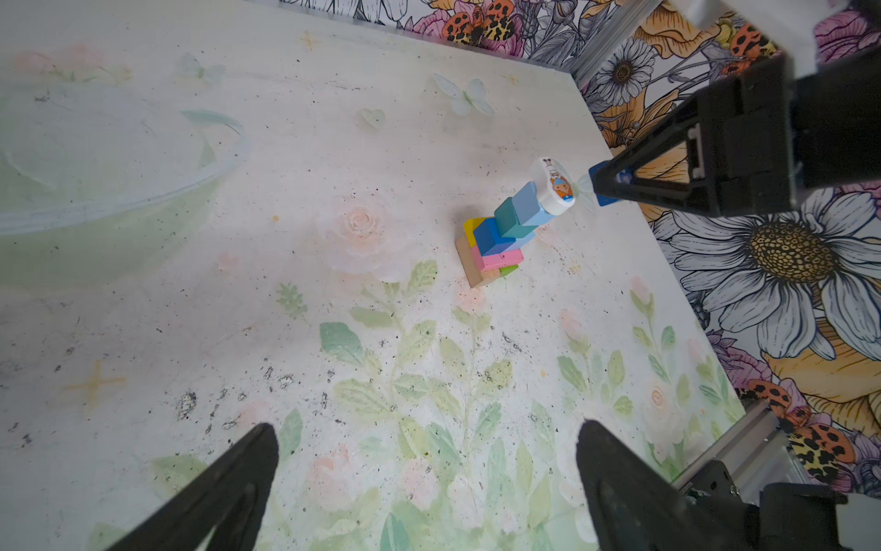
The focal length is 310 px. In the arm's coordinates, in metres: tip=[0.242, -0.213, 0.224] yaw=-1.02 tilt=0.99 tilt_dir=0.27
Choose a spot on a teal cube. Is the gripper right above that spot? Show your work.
Teal cube: pixel (506, 215)
Going straight down, the gripper lands at: (332, 437)
Error right in the image: about 0.137 m
Error up in the image: about 0.189 m
Image right, in the arm's axes = (cos(yaw), sin(yaw)) = (cos(-1.02), sin(-1.02)) = (0.523, -0.852)
Image up, in the arm's axes = (-sin(yaw), cos(yaw)) = (0.852, 0.523)
Move = error right * image right + error up * image up = 0.137 * (0.523, -0.852) + 0.189 * (0.852, 0.523) = (0.233, -0.018) m
New position = tip + move = (0.242, -0.213) + (0.233, -0.018) = (0.475, -0.231) m
Length of the move = sqrt(0.233^2 + (-0.018)^2) = 0.234 m
Lined up (within 0.02 m)? 0.234 >= 0.02, so no
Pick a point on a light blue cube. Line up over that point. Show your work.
Light blue cube: pixel (533, 215)
Going straight down, the gripper lands at: (332, 437)
Error right in the image: about 0.144 m
Error up in the image: about 0.171 m
Image right, in the arm's axes = (cos(yaw), sin(yaw)) = (cos(-1.02), sin(-1.02)) = (0.523, -0.852)
Image up, in the arm's axes = (-sin(yaw), cos(yaw)) = (0.852, 0.523)
Move = error right * image right + error up * image up = 0.144 * (0.523, -0.852) + 0.171 * (0.852, 0.523) = (0.221, -0.033) m
New position = tip + move = (0.242, -0.213) + (0.221, -0.033) = (0.463, -0.246) m
Length of the move = sqrt(0.221^2 + (-0.033)^2) = 0.223 m
Lined up to begin with (within 0.02 m)? 0.223 >= 0.02, so no
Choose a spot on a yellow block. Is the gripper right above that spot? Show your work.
Yellow block: pixel (472, 222)
Going straight down, the gripper lands at: (332, 437)
Error right in the image: about 0.128 m
Error up in the image: about 0.208 m
Image right, in the arm's axes = (cos(yaw), sin(yaw)) = (cos(-1.02), sin(-1.02)) = (0.523, -0.852)
Image up, in the arm's axes = (-sin(yaw), cos(yaw)) = (0.852, 0.523)
Move = error right * image right + error up * image up = 0.128 * (0.523, -0.852) + 0.208 * (0.852, 0.523) = (0.244, 0.000) m
New position = tip + move = (0.242, -0.213) + (0.244, 0.000) = (0.486, -0.213) m
Length of the move = sqrt(0.244^2 + 0.000^2) = 0.244 m
Lined up (within 0.02 m)? 0.244 >= 0.02, so no
